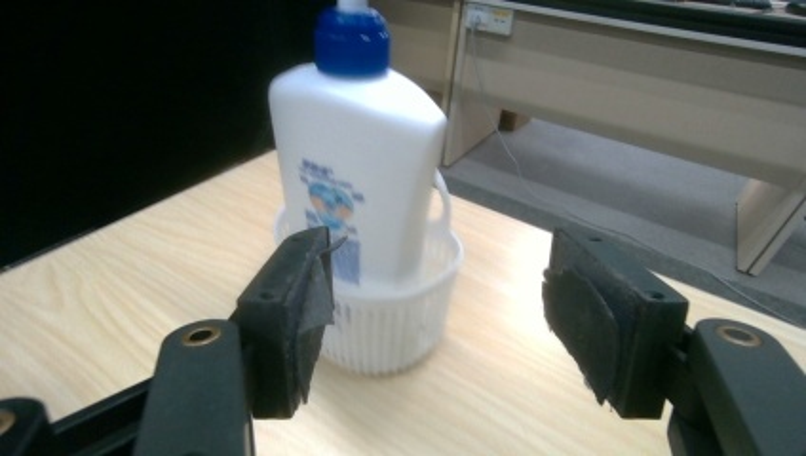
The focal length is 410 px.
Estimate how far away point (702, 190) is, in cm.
186.0
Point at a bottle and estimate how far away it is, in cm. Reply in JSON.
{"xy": [360, 122], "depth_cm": 19.5}
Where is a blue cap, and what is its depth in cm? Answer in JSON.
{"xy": [350, 31], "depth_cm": 18.6}
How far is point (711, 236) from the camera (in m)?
1.598
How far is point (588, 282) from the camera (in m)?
0.083
